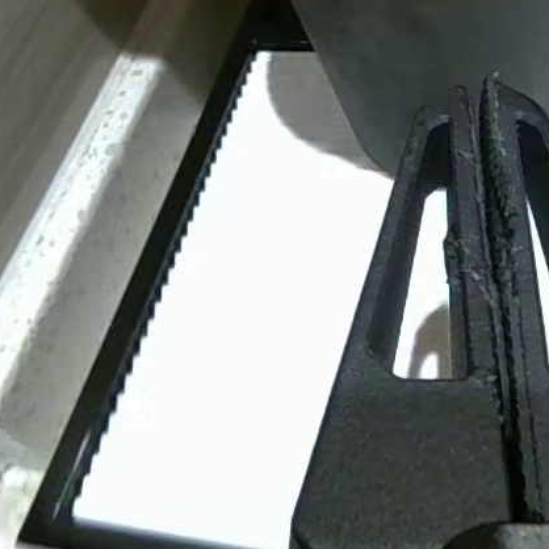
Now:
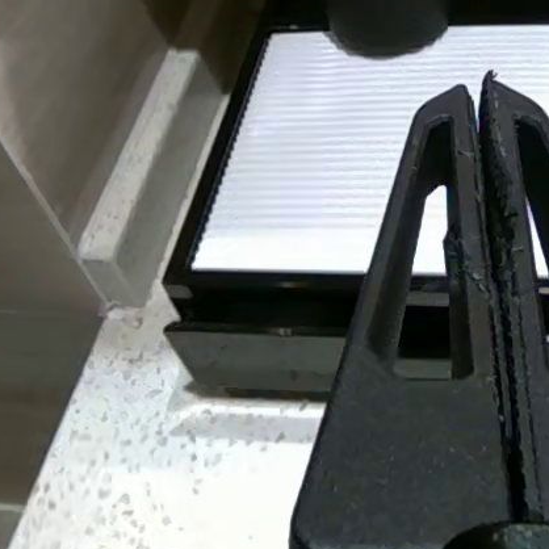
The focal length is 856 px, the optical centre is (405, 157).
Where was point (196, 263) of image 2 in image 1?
[80, 504]
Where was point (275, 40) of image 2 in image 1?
[261, 59]
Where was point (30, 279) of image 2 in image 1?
out of view
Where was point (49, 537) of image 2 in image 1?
out of view
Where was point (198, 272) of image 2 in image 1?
[81, 528]
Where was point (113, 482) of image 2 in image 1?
out of view
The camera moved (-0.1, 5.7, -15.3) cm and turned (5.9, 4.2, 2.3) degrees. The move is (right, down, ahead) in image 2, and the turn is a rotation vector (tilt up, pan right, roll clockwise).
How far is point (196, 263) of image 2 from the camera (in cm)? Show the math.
Match in image 1: (80, 504)
Lens distortion: small
Corrected for the turn = (80, 504) rotated by (-5.9, -4.2, -2.3) degrees = (4, 640)
Parallax in y = 640 - 263 = 377 px
Pixels from centre = 640 - 157 = 483 px
Depth = (focal length · move down - pixels from centre · move ahead) / parallax = (856 · 5.7 - 483 · (-15.3)) / 377 = (4879.2 - (-7389.9)) / 377 = 12269.1 / 377 = 32.5 cm
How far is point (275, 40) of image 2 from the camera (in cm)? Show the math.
Match in image 1: (261, 59)
Lens distortion: small
Corrected for the turn = (261, 59) rotated by (-5.9, -4.2, -2.3) degrees = (195, 154)
Parallax in y = 154 - 40 = 114 px
Pixels from centre = 154 - 157 = -3 px
Depth = (focal length · move down - pixels from centre · move ahead) / parallax = (856 · 5.7 - (-3) · (-15.3)) / 114 = (4879.2 - 45.9) / 114 = 4833.3 / 114 = 42.4 cm
